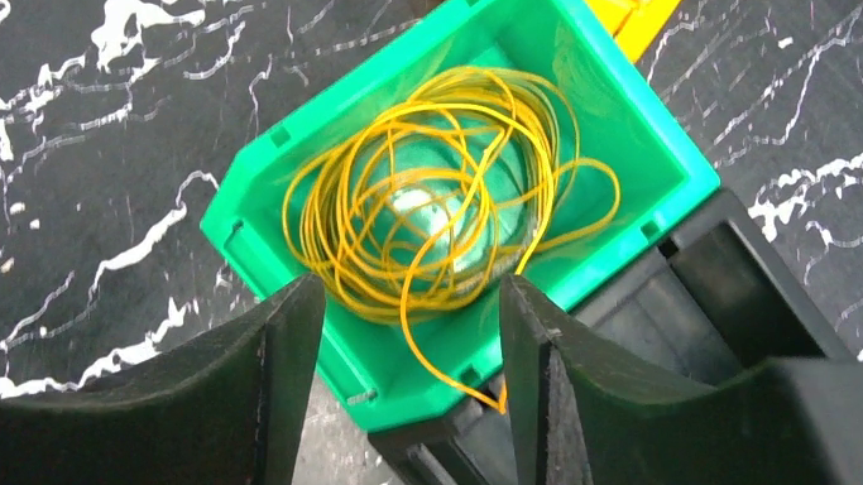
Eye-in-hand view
1. Going 31 centimeters along the direction the fingers point: short of the green bin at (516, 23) still?
A: Yes
B: No
B
2. Can you confirm the green bin lies to the right of the end effector?
A: Yes
B: No
A
